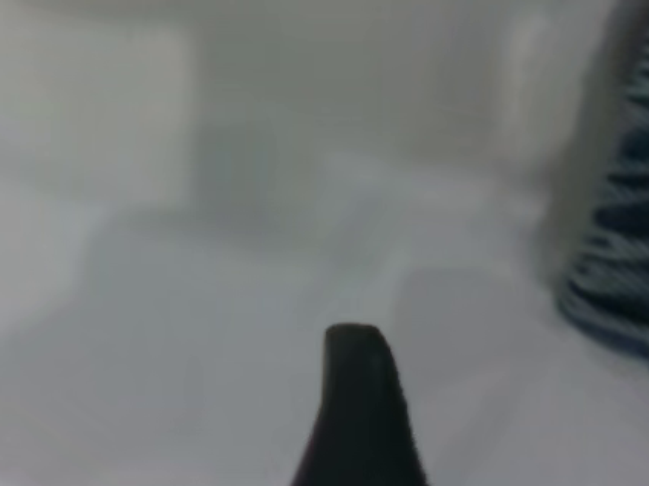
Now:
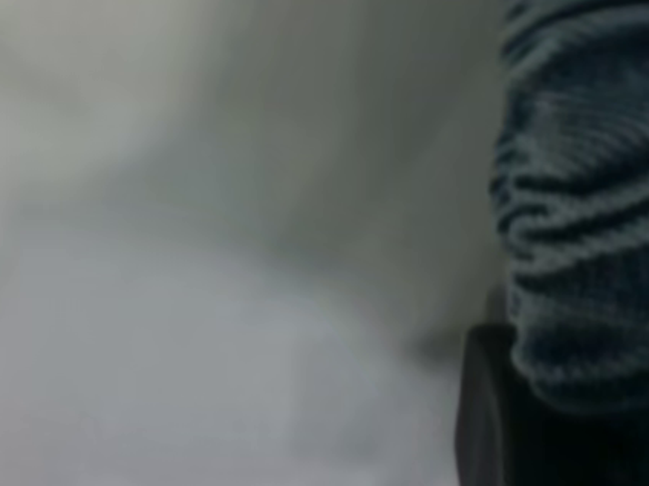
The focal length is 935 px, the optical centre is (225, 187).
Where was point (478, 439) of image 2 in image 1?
on the gripper
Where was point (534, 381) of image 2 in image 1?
on the gripper
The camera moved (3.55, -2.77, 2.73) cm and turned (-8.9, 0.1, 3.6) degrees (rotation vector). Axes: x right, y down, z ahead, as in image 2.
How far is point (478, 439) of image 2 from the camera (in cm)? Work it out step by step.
Match in image 1: it moves with the camera, so can't triangulate
Depth: about 11.5 cm
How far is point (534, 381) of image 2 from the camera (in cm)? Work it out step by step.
Match in image 1: it moves with the camera, so can't triangulate
Depth: about 9.7 cm
